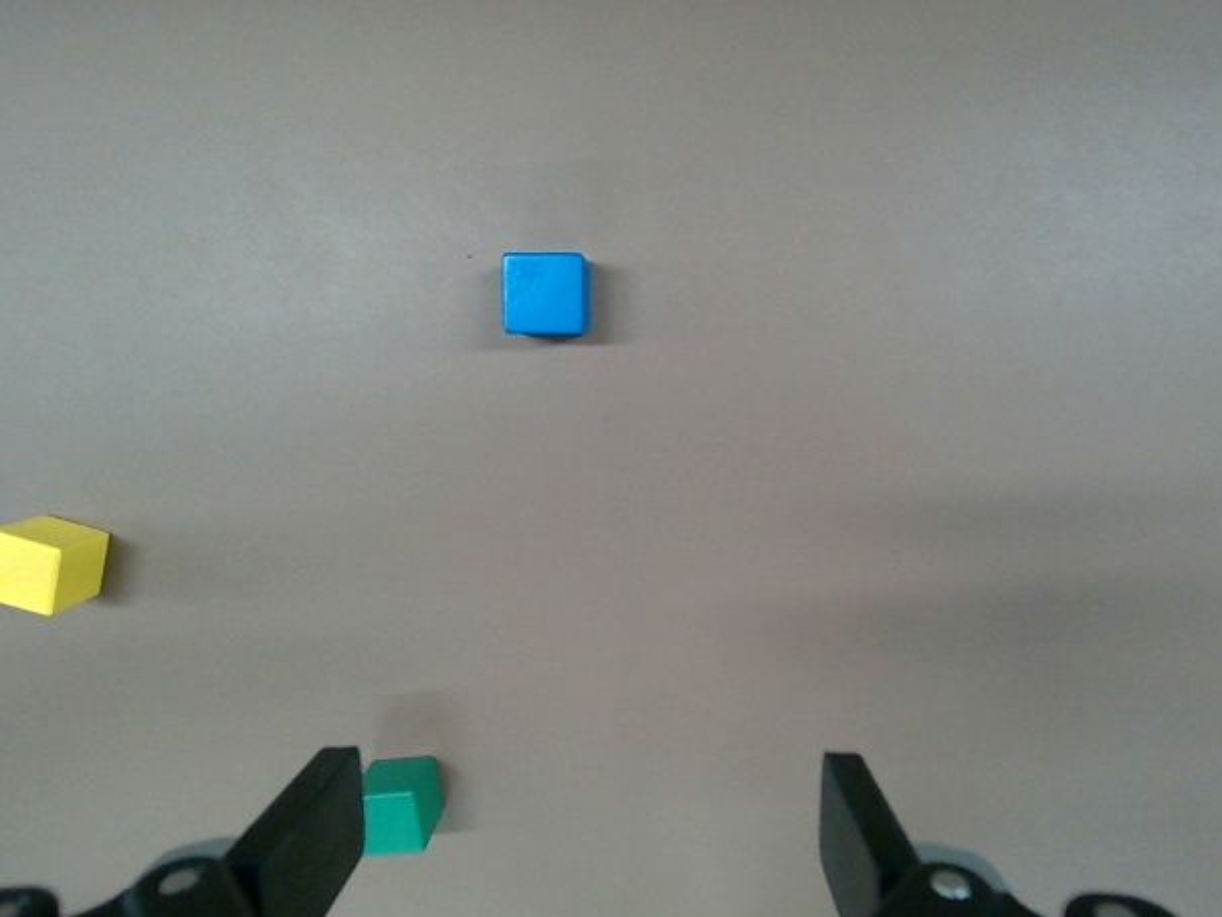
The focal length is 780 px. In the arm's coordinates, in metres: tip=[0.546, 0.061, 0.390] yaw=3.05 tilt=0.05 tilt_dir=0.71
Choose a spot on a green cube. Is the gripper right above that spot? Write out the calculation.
Green cube: at (400, 804)
Spot straight below the gripper: (650, 487)
Offset right in the image ≈ -0.178 m
Offset up in the image ≈ -0.217 m
Image right, in the arm's axes = (cos(yaw), sin(yaw)) = (cos(3.05), sin(3.05)) = (-0.996, 0.091)
Image up, in the arm's axes = (-sin(yaw), cos(yaw)) = (-0.091, -0.996)
Move = offset right × image right + offset up × image up = -0.178 × (-0.996, 0.091) + (-0.217) × (-0.091, -0.996) = (0.197, 0.200) m
Target = tip + move = (0.546, 0.061) + (0.197, 0.200) = (0.743, 0.261) m
Length of the move = √(0.197² + 0.200²) = 0.281 m
Lined up (within 0.02 m)? 0.281 ≥ 0.02, so no
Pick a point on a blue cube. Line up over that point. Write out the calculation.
Blue cube: at (544, 293)
Spot straight below the gripper: (650, 487)
Offset right in the image ≈ -0.061 m
Offset up in the image ≈ 0.129 m
Image right, in the arm's axes = (cos(yaw), sin(yaw)) = (cos(3.05), sin(3.05)) = (-0.996, 0.091)
Image up, in the arm's axes = (-sin(yaw), cos(yaw)) = (-0.091, -0.996)
Move = offset right × image right + offset up × image up = -0.061 × (-0.996, 0.091) + 0.129 × (-0.091, -0.996) = (0.049, -0.134) m
Target = tip + move = (0.546, 0.061) + (0.049, -0.134) = (0.595, -0.073) m
Length of the move = √(0.049² + (-0.134)²) = 0.143 m
Lined up to begin with (within 0.02 m)? 0.143 ≥ 0.02, so no
